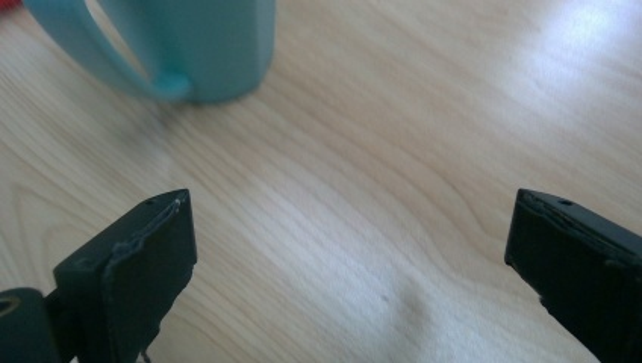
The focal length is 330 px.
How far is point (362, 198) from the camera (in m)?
0.154
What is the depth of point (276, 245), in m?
0.141
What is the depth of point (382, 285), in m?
0.136
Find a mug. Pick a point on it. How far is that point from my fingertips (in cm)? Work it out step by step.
Where the fingertips would meet: pixel (346, 200), depth ~ 11.2 cm
Mug: pixel (193, 46), depth ~ 14.8 cm
Ahead = object depth - fingertip depth = 14.8 - 11.2 = 3.6 cm
Right of the fingertips ~ -6.6 cm
Down from the fingertips ~ -6.7 cm
Total distance = sqrt(ahead**2 + right**2 + down**2) = sqrt(3.6**2 + (-6.6)**2 + (-6.7)**2) = 10.1 cm
